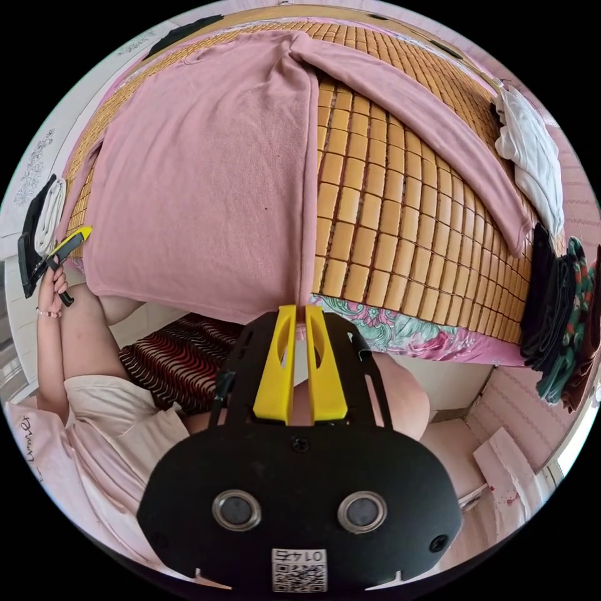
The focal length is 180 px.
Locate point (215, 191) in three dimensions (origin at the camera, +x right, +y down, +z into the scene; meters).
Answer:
(-0.084, -0.110, 0.137)

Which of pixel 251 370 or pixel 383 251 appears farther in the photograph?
pixel 383 251

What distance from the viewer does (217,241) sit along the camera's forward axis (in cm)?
14.9

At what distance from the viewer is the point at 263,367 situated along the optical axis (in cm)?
7.4

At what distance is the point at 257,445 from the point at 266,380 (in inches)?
1.11

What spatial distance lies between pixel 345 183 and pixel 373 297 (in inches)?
4.50

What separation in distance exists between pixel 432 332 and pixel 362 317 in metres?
0.095

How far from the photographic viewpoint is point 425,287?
162mm

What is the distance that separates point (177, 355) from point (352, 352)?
36.0 centimetres

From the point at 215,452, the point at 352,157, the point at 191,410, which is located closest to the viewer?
the point at 215,452

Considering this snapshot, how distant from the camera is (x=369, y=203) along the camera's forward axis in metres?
0.144

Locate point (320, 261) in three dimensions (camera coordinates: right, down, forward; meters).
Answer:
(0.017, -0.041, 0.159)

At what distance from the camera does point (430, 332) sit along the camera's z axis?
0.568 ft

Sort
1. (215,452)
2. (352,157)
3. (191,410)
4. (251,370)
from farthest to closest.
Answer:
(191,410)
(352,157)
(251,370)
(215,452)

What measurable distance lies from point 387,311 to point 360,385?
12.6cm

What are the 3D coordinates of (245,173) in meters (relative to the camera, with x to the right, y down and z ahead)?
(-0.053, -0.123, 0.131)

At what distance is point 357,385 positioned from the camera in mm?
66

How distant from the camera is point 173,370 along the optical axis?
0.261 metres

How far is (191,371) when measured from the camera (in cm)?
28.0

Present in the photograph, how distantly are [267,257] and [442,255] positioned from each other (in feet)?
0.602

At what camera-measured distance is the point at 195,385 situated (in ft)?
0.843

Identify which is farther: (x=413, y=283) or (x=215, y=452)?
(x=413, y=283)

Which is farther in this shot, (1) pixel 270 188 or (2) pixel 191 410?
(2) pixel 191 410
